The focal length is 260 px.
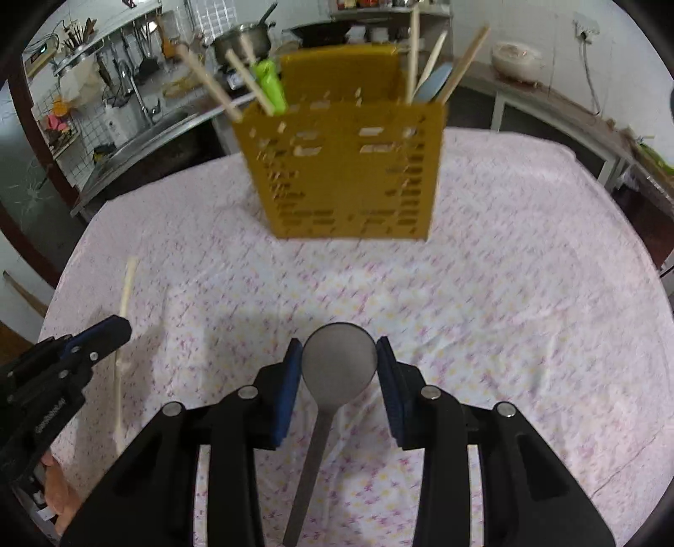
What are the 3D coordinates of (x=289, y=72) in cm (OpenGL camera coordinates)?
(-4.4, 18.6, -18.0)

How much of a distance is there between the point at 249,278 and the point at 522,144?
0.488 m

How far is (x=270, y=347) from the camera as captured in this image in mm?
194

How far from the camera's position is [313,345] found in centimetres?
11.6

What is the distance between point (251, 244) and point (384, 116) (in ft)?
0.588

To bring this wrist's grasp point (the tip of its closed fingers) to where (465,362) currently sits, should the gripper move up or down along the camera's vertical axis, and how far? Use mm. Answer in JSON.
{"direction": "down", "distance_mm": 27}

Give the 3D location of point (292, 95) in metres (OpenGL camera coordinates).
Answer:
(-0.042, 0.171, -0.200)

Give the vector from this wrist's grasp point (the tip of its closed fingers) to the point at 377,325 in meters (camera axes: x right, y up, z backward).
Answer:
(0.029, -0.001, -0.066)

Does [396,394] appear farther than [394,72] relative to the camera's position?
No

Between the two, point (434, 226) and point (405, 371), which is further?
point (434, 226)

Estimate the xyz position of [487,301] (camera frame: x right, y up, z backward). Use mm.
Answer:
(126, -21, -192)

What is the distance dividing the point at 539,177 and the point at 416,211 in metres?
0.259

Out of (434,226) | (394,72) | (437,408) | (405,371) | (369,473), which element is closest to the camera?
(437,408)

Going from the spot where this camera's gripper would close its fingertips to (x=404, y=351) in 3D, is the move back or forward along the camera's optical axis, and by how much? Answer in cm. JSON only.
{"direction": "forward", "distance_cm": 5.0}

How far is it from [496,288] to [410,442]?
7.14 inches

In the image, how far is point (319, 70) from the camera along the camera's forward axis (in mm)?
179

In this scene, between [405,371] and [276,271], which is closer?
[405,371]

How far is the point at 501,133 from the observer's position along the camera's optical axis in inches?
14.08

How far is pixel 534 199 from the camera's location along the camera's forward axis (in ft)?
0.839

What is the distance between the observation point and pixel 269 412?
0.241 ft

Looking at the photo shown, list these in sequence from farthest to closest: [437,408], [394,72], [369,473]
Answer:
[394,72] → [369,473] → [437,408]

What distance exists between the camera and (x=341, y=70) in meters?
0.178

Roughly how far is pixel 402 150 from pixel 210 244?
0.220m

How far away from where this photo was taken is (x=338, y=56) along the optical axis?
0.547 feet

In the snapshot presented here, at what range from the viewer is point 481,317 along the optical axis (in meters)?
0.186

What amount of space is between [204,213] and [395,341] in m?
0.276

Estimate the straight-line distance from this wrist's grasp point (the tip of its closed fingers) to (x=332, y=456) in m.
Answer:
0.085
